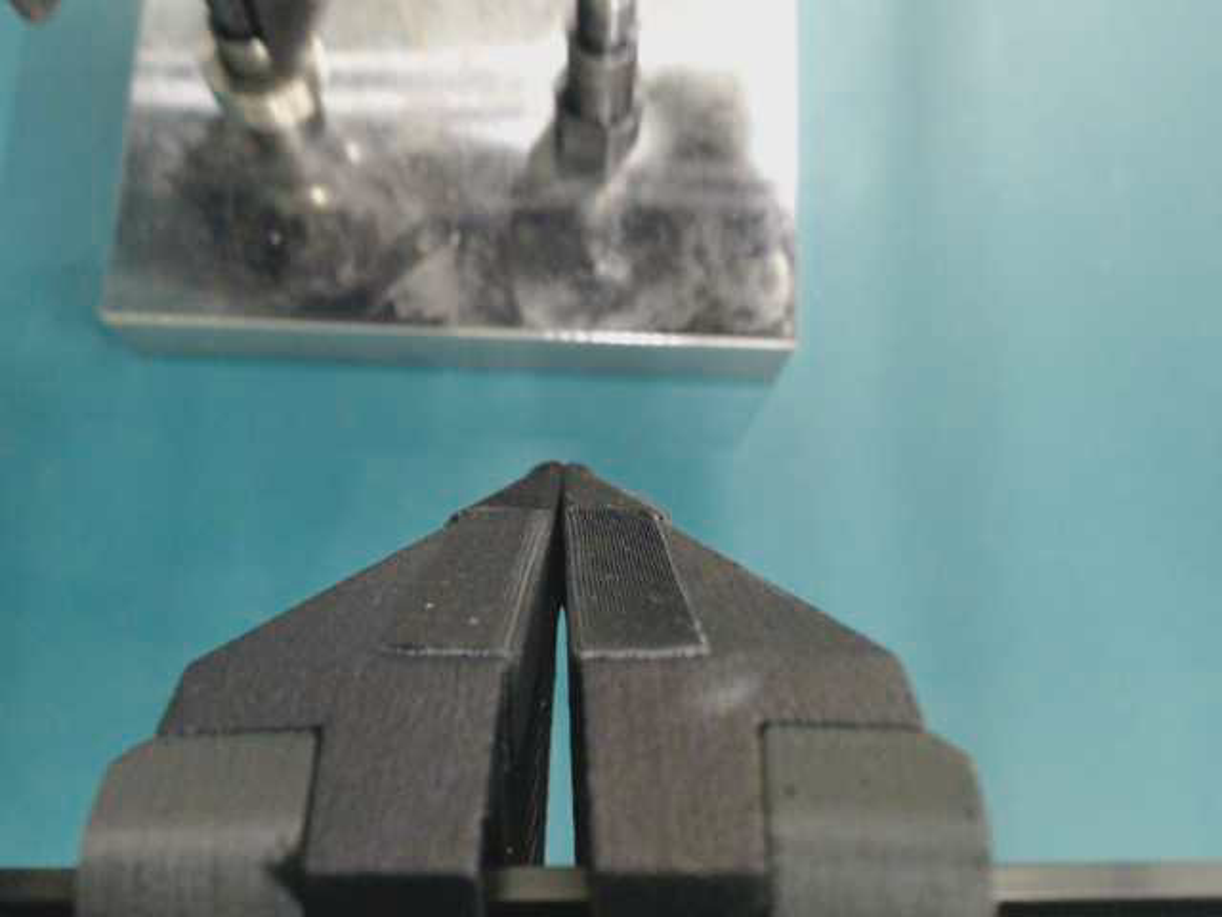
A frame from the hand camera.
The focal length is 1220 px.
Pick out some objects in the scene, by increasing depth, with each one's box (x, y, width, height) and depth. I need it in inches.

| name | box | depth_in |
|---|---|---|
| metal bolt | [556, 107, 84, 73] | 10.0 |
| silver metal block | [101, 0, 697, 376] | 10.1 |

